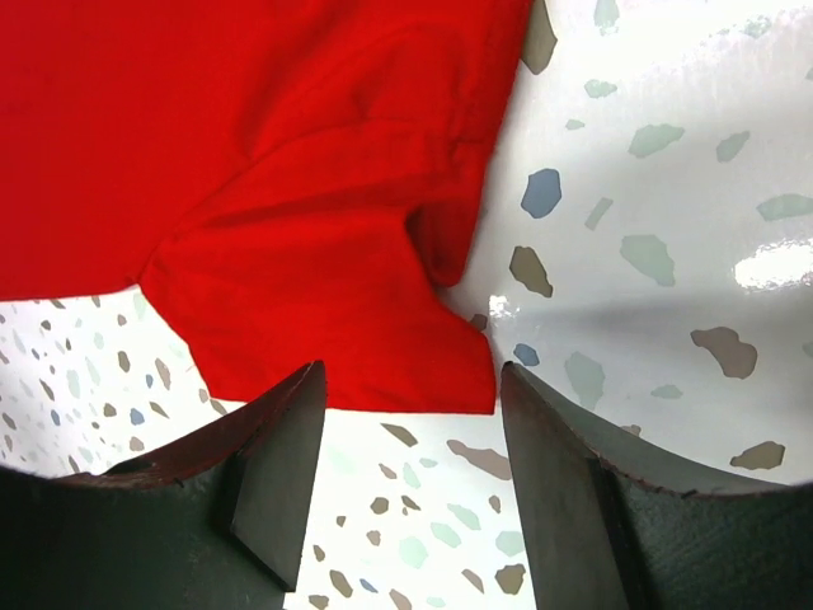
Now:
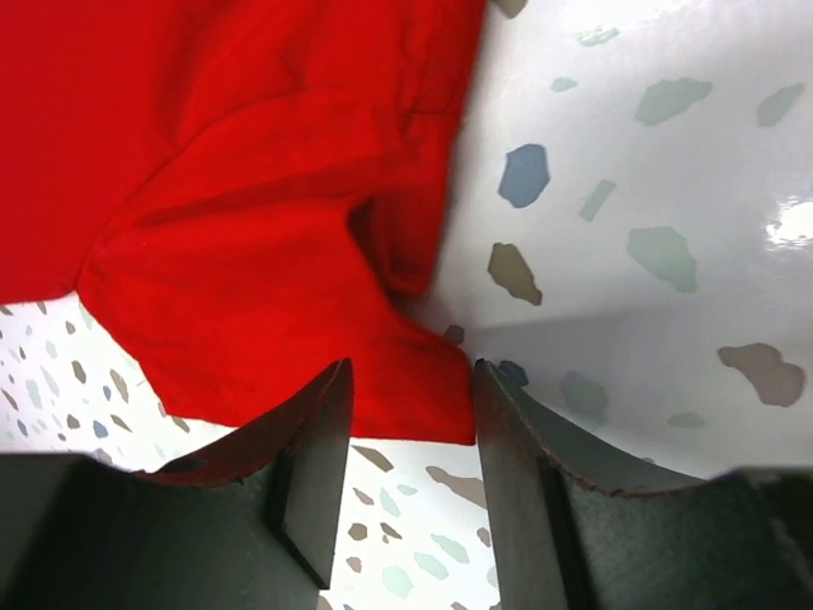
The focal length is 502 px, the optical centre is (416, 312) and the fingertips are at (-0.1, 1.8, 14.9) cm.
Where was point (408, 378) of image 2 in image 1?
[438, 358]
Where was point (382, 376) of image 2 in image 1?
[415, 357]
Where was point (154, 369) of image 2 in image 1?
[204, 354]
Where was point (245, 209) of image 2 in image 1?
[309, 214]
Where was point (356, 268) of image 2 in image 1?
[404, 262]
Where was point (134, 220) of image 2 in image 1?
[202, 222]
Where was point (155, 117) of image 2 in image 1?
[236, 136]
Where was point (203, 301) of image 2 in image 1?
[260, 293]
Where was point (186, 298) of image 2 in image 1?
[244, 290]
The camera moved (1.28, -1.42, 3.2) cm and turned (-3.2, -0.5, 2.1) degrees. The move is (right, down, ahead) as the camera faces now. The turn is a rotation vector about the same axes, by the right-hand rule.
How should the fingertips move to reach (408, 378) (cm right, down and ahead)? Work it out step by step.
Same point in image 1: (438, 358)
Lens distortion: small
Corrected for the turn = (438, 358) rotated by (3.2, 0.5, -2.1) degrees = (443, 329)
Disparity in y = 329 - 378 = -49 px
Pixels from centre = 329 - 312 = 17 px
Depth = (focal length · move down - pixels from centre · move ahead) / disparity = (502 · (-1.42) - 17 · 3.2) / (-49) = (-712.84 - 54.4) / (-49) = -767.24 / (-49) = 15.7 cm
Right of the camera = (x - centre x) · depth / focal length = (408 - 416) · 15.7 / 502 = -0.3 cm
Down from the camera = (y - centre y) · depth / focal length = (378 - 312) · 15.7 / 502 = 2.1 cm
Offset = (right, down, depth) - fingertips = (-0.3, 2.1, 15.7) - (-0.1, 1.8, 14.9) = (-0.2, 0.3, 0.8) cm
If I closed now, would that point be between the fingertips? yes
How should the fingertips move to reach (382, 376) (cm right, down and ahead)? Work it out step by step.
Same point in image 1: (415, 357)
Lens distortion: small
Corrected for the turn = (415, 357) rotated by (3.2, 0.5, -2.1) degrees = (421, 329)
Disparity in y = 329 - 376 = -47 px
Pixels from centre = 329 - 312 = 17 px
Depth = (focal length · move down - pixels from centre · move ahead) / disparity = (502 · (-1.42) - 17 · 3.2) / (-47) = (-712.84 - 54.4) / (-47) = -767.24 / (-47) = 16.3 cm
Right of the camera = (x - centre x) · depth / focal length = (382 - 416) · 16.3 / 502 = -1.1 cm
Down from the camera = (y - centre y) · depth / focal length = (376 - 312) · 16.3 / 502 = 2.1 cm
Offset = (right, down, depth) - fingertips = (-1.1, 2.1, 16.3) - (-0.1, 1.8, 14.9) = (-1.0, 0.3, 1.4) cm
If I closed now, would that point be between the fingertips? maybe
